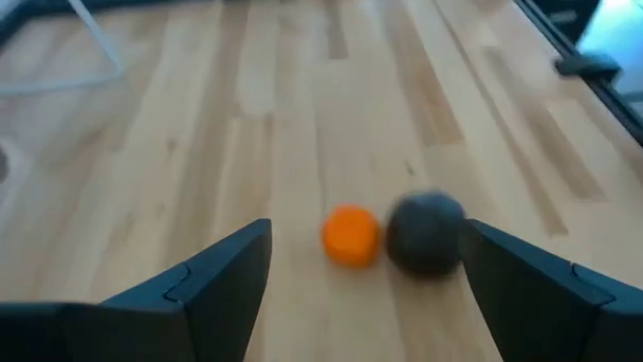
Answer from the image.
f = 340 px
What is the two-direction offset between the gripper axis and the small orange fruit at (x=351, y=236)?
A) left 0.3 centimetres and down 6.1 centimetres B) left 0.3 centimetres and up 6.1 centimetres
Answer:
A
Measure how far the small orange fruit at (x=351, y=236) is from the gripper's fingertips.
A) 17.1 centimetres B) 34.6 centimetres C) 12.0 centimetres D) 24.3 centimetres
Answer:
C
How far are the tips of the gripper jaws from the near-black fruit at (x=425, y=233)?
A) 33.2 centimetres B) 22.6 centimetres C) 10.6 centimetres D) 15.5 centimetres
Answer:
C
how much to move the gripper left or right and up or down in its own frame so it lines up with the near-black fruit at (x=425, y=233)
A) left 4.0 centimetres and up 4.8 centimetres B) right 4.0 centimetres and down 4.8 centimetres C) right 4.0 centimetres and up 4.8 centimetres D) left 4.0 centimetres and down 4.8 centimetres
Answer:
B
